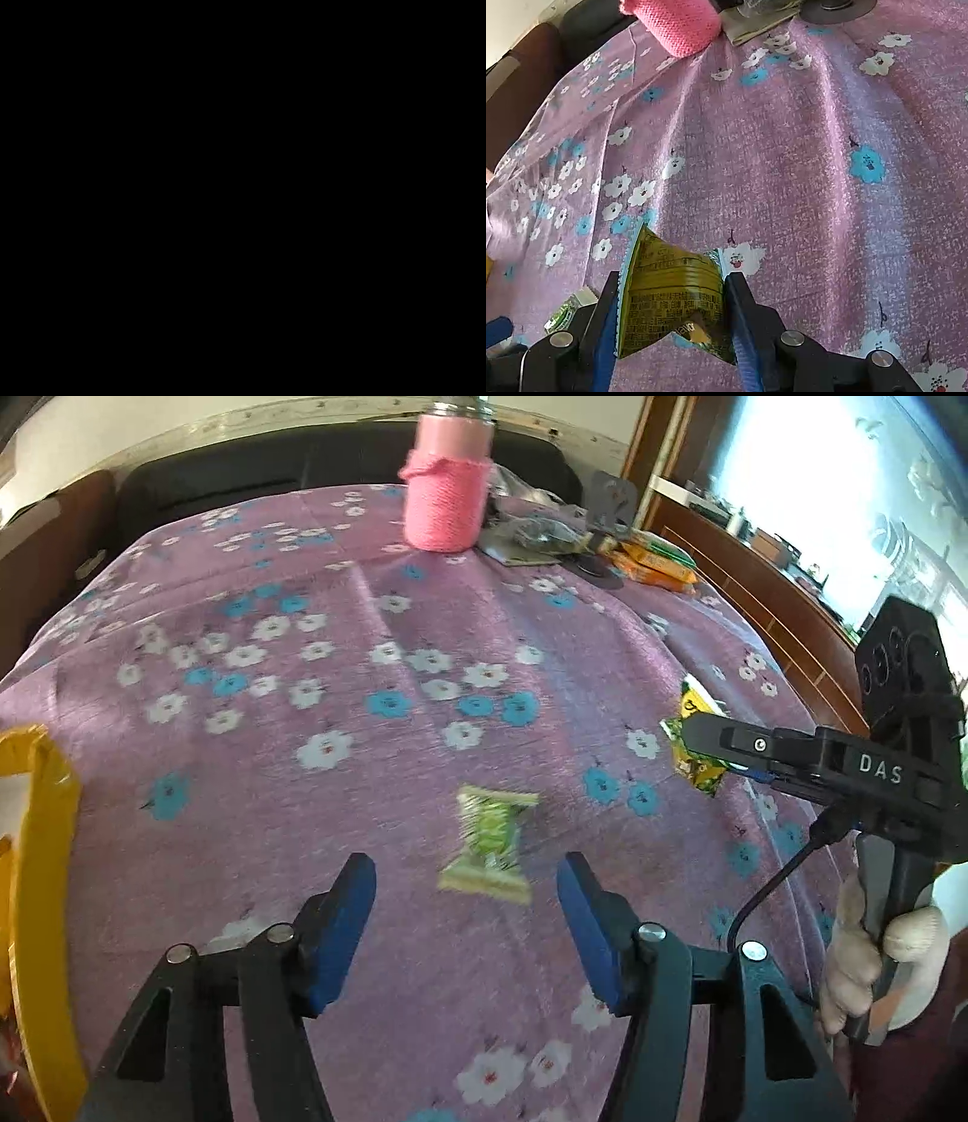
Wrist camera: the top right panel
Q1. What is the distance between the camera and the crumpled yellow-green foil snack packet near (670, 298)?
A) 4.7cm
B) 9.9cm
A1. B)

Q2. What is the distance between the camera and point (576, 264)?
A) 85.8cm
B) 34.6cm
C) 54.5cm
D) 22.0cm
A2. D)

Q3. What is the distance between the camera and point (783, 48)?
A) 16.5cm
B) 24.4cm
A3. B)

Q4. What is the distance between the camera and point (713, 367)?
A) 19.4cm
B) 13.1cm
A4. B)

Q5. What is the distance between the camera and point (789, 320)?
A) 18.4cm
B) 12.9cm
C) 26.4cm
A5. B)

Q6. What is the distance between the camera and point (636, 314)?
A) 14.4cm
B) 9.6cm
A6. B)

